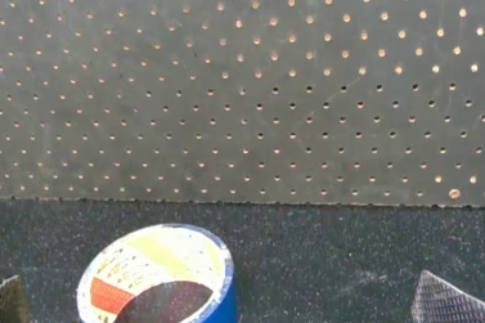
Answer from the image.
How far in front of the tool tip does the tape roll at (158,299) sit along the approach axis, ignoring sideways offset in centimetres?
=> 13.0 centimeters
The tape roll at (158,299) sideways from the fingers: how far in centimetres?
=> Left 4.5 centimeters
